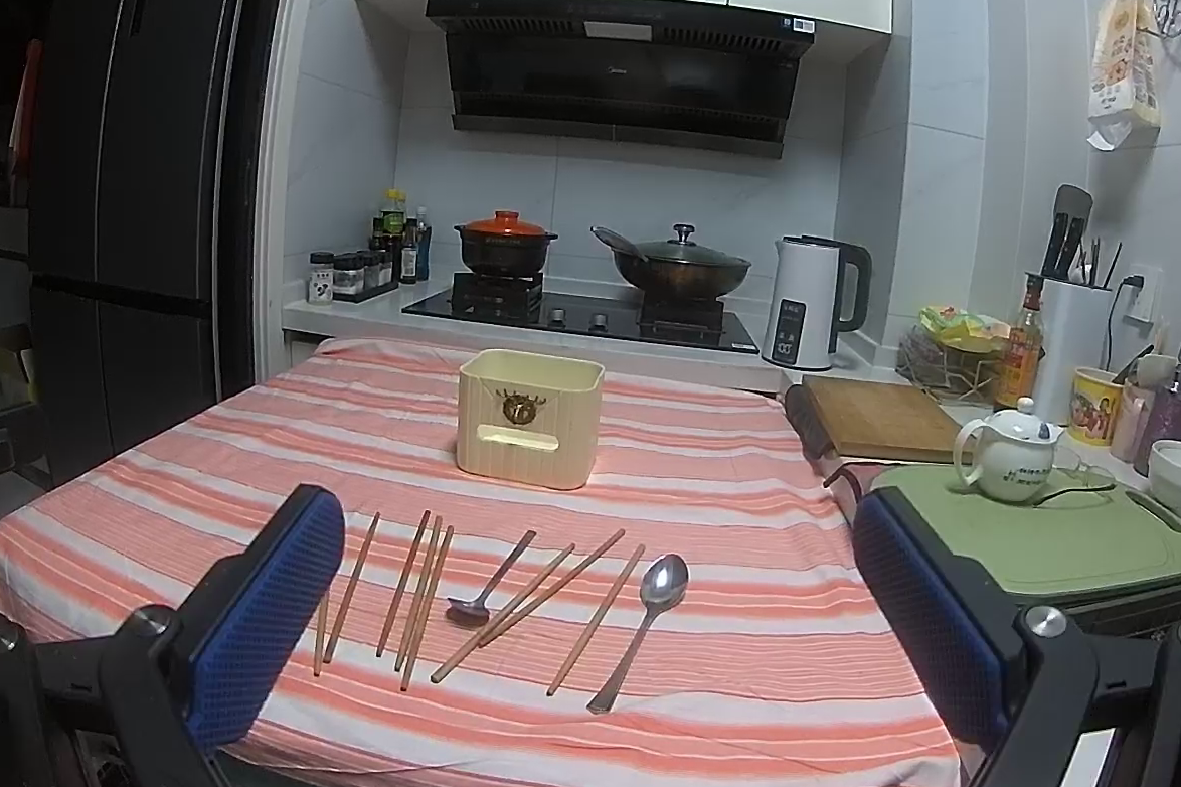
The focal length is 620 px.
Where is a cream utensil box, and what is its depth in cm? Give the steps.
Position in the image: (527, 427)
Edge pixels: (457, 410), (599, 427)
Apparent size = √((599 - 457)² + (427 - 410)²) = 143 px
Real size ≈ 17.1 cm
Depth = focal length · real size / apparent size = 620 · 17.1 / 143 = 74.1 cm
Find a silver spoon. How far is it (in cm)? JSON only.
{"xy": [647, 621], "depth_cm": 47.8}
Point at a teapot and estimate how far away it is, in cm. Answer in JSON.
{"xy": [1015, 465], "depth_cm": 53.0}
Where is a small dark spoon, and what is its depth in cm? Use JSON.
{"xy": [471, 610], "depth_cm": 45.1}
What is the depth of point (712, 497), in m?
0.713
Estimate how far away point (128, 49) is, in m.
1.122
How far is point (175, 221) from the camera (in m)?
1.167
